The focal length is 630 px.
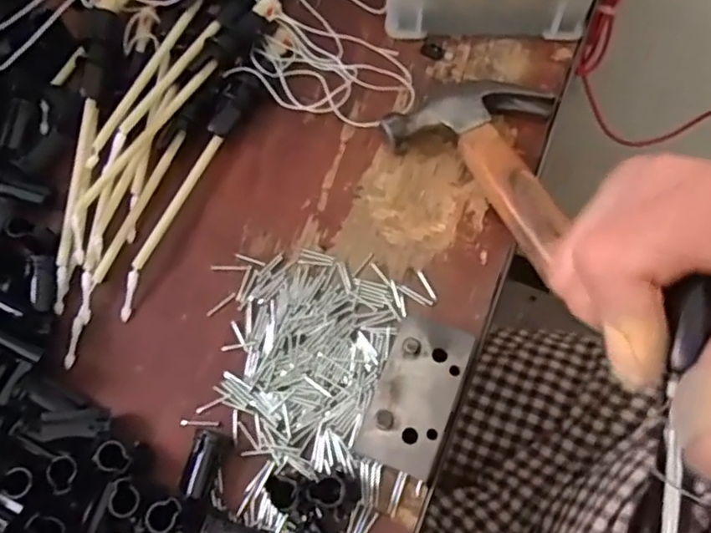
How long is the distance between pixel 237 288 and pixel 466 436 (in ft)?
0.692

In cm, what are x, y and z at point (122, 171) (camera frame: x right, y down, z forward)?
(-14.5, -5.9, 39.4)

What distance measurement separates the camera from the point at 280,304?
385 millimetres

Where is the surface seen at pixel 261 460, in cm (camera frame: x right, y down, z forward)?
(-5.3, 10.9, 35.3)

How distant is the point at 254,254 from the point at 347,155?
92 mm

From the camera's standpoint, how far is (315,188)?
416mm

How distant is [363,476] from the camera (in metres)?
0.348

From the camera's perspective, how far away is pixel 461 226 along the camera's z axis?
40.2 cm

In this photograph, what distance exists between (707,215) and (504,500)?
0.340 metres

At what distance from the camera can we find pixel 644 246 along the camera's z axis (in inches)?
6.49

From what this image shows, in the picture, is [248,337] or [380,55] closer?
[248,337]

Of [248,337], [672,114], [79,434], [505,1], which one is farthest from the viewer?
[672,114]

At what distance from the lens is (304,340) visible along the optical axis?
14.78 inches

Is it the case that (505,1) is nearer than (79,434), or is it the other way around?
(79,434)

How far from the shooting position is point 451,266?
1.284 feet

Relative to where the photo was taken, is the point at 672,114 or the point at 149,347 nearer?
the point at 149,347

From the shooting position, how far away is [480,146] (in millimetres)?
392

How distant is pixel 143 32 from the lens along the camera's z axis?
0.454 m

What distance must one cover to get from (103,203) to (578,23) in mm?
340

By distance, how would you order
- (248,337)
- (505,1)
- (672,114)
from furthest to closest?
1. (672,114)
2. (505,1)
3. (248,337)

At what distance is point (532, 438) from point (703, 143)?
34.8 centimetres

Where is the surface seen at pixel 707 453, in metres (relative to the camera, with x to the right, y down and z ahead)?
(0.084, 0.044, 0.150)

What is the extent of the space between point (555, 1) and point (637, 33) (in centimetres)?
19.7
